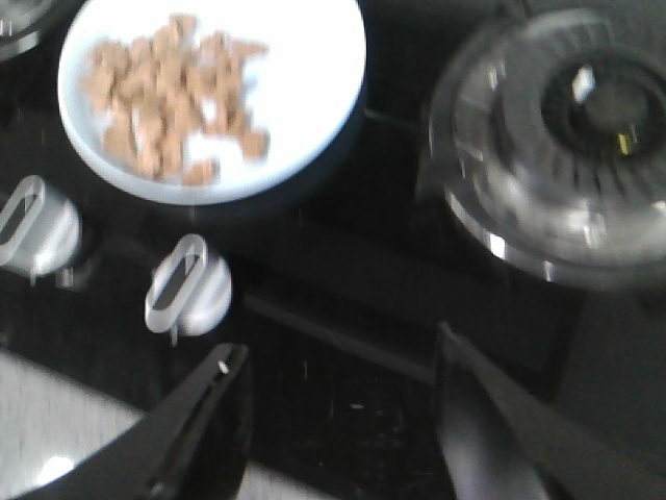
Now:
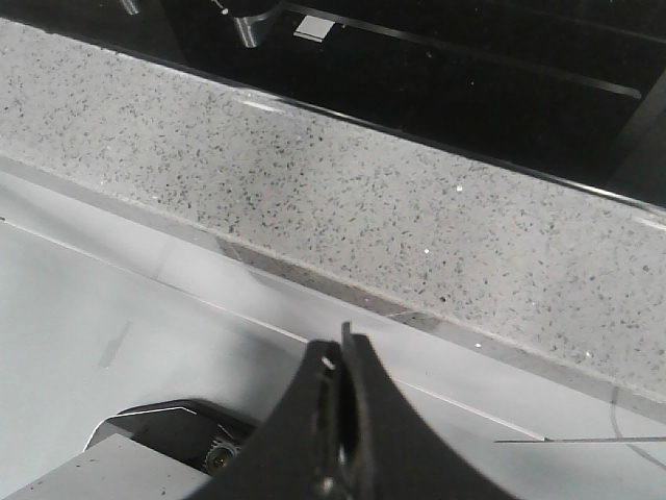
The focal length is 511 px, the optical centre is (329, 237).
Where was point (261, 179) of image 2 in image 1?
out of view
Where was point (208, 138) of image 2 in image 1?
out of view
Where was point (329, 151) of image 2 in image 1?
out of view
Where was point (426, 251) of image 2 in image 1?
out of view
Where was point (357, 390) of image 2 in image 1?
on the gripper
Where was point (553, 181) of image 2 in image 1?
out of view
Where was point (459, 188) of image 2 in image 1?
out of view
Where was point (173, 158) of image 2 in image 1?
out of view
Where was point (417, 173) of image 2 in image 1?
out of view
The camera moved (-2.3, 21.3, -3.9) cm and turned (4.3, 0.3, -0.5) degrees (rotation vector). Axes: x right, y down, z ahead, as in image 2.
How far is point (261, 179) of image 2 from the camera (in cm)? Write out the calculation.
Same point in image 1: out of view, so can't triangulate
Estimated depth ~ 27.4 cm
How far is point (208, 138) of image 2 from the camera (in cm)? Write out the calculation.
Same point in image 1: out of view, so can't triangulate
Estimated depth ~ 28.6 cm
